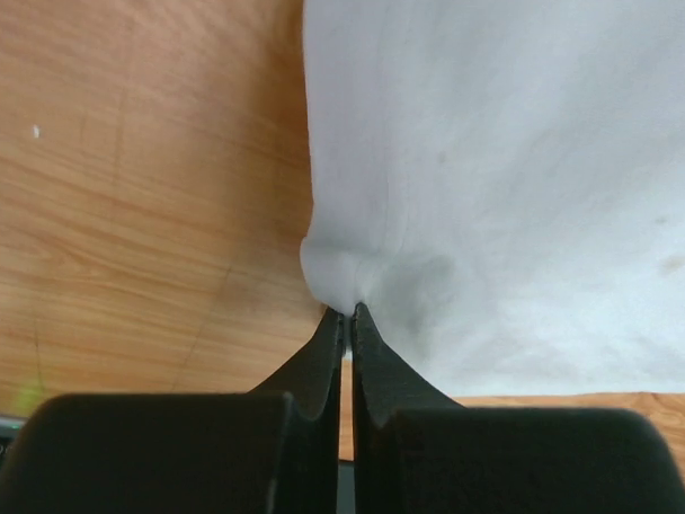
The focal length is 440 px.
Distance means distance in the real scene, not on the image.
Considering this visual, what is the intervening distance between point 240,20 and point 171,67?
19 millimetres

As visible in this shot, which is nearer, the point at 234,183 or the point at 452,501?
the point at 452,501

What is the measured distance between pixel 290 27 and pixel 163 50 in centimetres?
2.9

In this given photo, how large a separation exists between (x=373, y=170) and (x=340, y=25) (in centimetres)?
3.7

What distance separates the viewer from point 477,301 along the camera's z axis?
15.5 centimetres

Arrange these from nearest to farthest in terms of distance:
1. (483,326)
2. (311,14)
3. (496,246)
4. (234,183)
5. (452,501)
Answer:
1. (452,501)
2. (311,14)
3. (234,183)
4. (496,246)
5. (483,326)

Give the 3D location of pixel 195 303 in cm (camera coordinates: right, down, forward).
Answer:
(-4.8, 1.5, 14.3)

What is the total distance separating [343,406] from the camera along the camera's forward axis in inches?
2.98

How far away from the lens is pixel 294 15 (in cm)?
9.7

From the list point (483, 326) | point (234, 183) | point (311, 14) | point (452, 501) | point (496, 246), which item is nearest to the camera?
point (452, 501)

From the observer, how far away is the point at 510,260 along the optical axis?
146 millimetres

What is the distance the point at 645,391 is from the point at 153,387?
0.218 metres

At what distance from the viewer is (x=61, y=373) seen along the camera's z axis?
15.6cm

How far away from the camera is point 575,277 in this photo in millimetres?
153

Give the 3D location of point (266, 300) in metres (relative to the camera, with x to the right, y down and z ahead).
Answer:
(-0.025, 0.014, 0.145)

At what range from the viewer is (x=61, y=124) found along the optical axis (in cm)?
10.5

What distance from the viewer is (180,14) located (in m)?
0.094

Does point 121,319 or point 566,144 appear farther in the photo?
point 121,319

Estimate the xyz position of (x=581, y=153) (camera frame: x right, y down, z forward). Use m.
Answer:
(0.069, -0.030, 0.125)

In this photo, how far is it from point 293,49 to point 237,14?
0.014 meters

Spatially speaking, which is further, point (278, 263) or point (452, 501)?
point (278, 263)

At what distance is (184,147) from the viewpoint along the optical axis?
112 millimetres
